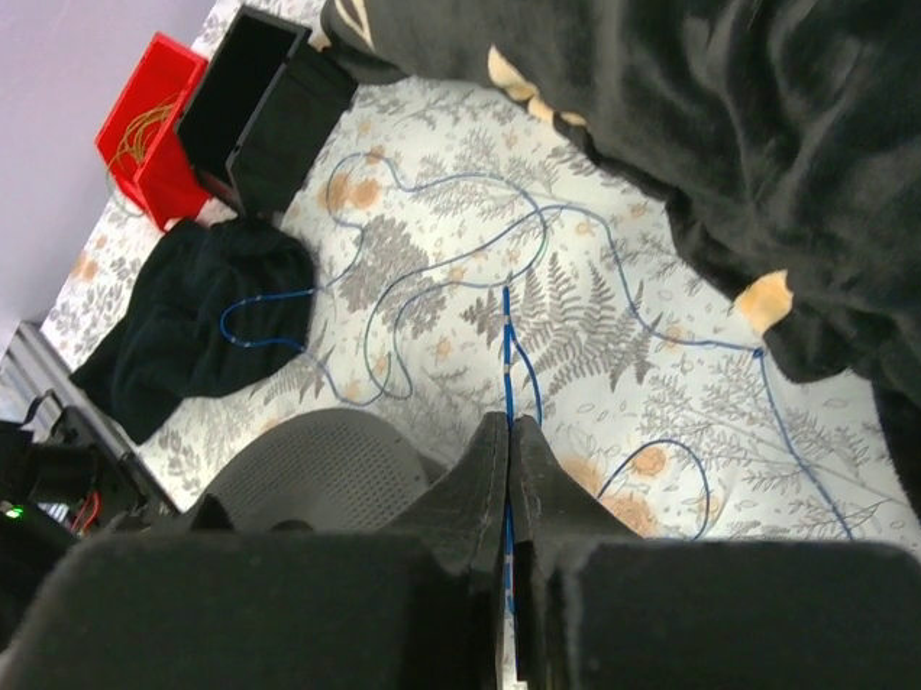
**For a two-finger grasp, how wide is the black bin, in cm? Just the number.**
13.4

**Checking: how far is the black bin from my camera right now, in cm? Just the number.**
54.8

